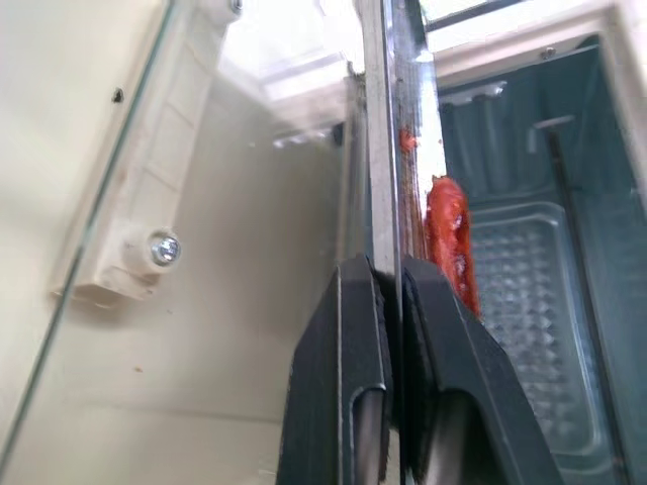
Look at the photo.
Along the camera's viewing axis, the spot at [363, 263] is 8.1 cm out.
Along the camera's viewing axis, the spot at [177, 182] is 17.9 cm out.
Along the camera's viewing axis, the spot at [169, 97] is 18.3 cm out.
Along the camera's viewing axis, the spot at [570, 63] is 23.8 cm out.
Along the camera's viewing axis, the spot at [608, 47] is 21.1 cm out.
Along the camera's viewing axis, the spot at [156, 265] is 16.1 cm out.
